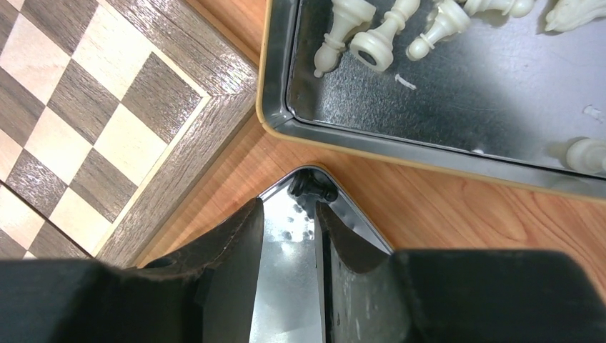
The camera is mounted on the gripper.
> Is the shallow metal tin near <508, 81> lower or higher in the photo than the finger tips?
higher
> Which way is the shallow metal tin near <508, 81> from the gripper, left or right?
right
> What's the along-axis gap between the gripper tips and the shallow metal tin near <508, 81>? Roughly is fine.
0.04 metres
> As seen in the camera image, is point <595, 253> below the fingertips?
yes
